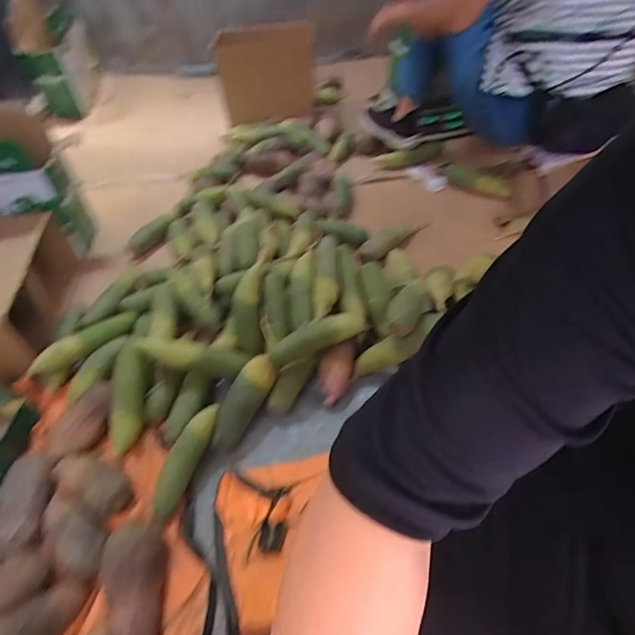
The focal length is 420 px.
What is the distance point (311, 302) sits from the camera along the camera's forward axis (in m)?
0.858

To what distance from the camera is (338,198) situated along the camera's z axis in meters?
1.302

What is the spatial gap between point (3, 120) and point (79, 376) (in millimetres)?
698

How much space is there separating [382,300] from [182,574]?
597mm

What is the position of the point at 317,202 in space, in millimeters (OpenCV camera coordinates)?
(-1, -332, 1218)

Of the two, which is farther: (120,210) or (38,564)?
(120,210)

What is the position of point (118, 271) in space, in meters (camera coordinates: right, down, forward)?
(-0.548, -0.126, 1.165)

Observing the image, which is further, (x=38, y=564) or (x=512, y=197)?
(x=512, y=197)

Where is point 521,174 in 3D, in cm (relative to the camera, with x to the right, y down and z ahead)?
(58.2, -40.6, 120.9)

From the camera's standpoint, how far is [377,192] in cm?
134.4

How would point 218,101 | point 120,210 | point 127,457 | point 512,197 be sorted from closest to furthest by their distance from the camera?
point 127,457 < point 512,197 < point 120,210 < point 218,101

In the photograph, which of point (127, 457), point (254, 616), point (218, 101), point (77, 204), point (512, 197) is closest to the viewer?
point (254, 616)

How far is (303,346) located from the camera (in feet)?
2.655

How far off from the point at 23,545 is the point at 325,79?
1819mm

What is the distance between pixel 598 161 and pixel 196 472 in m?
0.728

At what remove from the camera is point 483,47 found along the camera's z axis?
1.052 m

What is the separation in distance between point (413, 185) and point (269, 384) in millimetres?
880

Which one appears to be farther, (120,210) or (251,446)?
(120,210)

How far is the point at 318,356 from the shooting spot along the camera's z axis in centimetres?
82.2

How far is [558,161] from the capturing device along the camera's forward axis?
3.373ft

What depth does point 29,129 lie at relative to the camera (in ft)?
3.544

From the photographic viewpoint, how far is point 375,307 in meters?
0.881

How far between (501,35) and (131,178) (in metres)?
1.181
